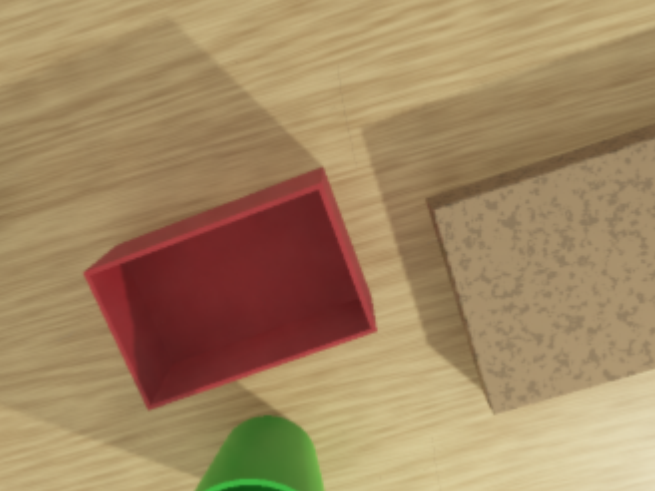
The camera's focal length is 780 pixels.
How far does the camera sit from the box at pixel (606, 260)?
A) 40.3 cm
B) 65.0 cm
A
Along the viewing direction, how far away is the point at (572, 208)?
A) 27.9 cm
B) 56.6 cm
C) 39.7 cm
C
Could you estimate how far the bin at pixel (234, 290) is from the camera?
A) 28.9 cm
B) 44.0 cm
B
Please tell me the depth of the point at (552, 6) as seen from the camera.
A) 27.6 cm
B) 41.0 cm
B
Guess how far the point at (108, 296) is from the lens.
A) 39.3 cm
B) 61.7 cm
A
Depth estimate for the point at (524, 186), please.
A) 18.1 cm
B) 39.5 cm
B
